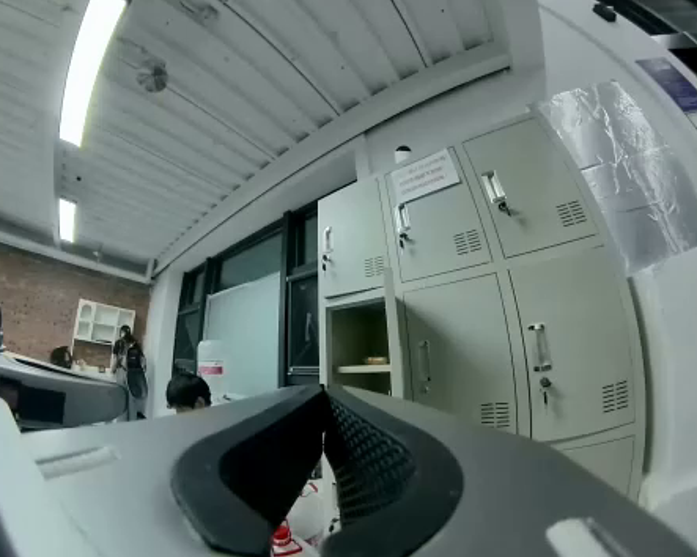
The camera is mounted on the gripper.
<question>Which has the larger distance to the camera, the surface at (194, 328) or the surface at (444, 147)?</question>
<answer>the surface at (194, 328)</answer>
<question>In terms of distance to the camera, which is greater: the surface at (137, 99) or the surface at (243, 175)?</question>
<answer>the surface at (243, 175)</answer>
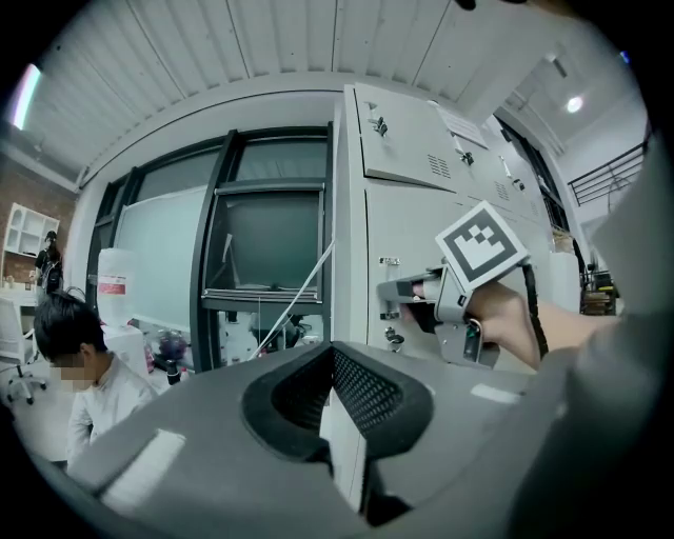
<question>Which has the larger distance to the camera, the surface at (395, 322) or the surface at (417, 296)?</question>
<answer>the surface at (395, 322)</answer>
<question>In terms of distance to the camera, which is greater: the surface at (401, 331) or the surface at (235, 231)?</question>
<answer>the surface at (235, 231)</answer>
